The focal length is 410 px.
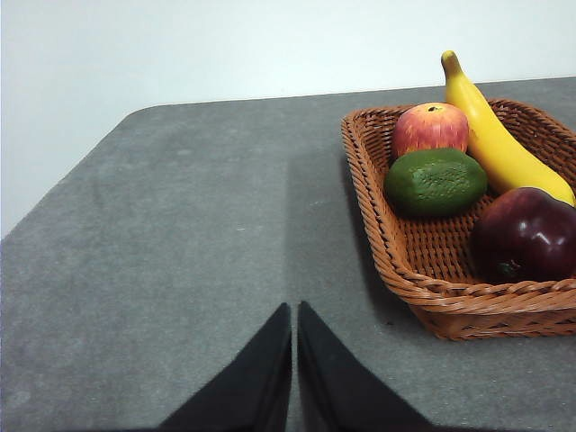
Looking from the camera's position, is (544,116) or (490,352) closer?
(490,352)

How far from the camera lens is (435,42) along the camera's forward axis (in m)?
0.670

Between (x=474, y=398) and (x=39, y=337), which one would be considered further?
(x=39, y=337)

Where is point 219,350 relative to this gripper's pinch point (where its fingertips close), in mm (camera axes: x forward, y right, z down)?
(136, -49, 55)

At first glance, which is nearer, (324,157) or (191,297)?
(191,297)

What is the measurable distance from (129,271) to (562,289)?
295mm

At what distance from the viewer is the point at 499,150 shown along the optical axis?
1.179 feet

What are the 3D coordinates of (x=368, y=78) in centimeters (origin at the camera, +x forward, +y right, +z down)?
(69.8, 12.6, -23.5)

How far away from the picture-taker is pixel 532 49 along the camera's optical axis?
0.679 metres

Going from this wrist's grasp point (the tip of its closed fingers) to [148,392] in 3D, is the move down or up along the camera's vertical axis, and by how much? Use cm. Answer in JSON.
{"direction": "down", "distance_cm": 7.2}

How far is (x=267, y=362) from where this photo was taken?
8.7cm

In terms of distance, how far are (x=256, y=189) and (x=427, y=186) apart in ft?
0.610

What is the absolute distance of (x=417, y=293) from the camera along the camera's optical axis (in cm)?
20.7

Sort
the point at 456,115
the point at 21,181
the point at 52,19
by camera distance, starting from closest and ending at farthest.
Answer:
the point at 456,115, the point at 52,19, the point at 21,181

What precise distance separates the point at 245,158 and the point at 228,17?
27.4 centimetres

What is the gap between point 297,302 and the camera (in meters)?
0.290

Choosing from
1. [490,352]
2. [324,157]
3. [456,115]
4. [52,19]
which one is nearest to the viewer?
[490,352]

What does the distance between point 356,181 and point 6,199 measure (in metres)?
0.760

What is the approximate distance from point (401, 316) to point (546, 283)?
0.310 feet

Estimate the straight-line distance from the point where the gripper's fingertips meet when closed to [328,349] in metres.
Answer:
0.032

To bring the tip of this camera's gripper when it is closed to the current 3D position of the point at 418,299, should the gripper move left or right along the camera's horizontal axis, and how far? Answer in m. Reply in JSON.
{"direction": "right", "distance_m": 0.061}

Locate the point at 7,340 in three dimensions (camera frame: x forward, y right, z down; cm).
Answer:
(27.6, -19.4, 8.4)

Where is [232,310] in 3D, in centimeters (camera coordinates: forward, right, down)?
(28.8, -4.4, 6.6)

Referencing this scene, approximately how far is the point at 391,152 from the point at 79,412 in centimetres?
35.4

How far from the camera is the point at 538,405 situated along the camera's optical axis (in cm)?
21.6

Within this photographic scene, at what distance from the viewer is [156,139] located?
578mm

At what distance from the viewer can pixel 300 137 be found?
55.2cm
